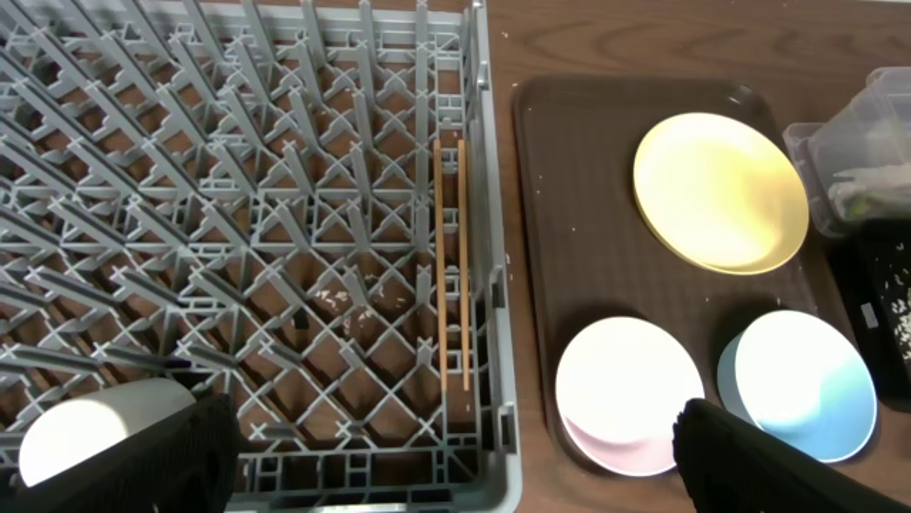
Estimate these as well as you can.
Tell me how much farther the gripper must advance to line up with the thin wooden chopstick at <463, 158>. 38.1 centimeters
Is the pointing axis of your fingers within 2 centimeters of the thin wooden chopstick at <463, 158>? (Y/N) N
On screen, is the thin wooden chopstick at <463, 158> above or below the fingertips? above
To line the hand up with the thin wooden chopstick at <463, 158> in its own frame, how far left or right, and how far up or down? right by 0.4 centimeters, down by 4.2 centimeters
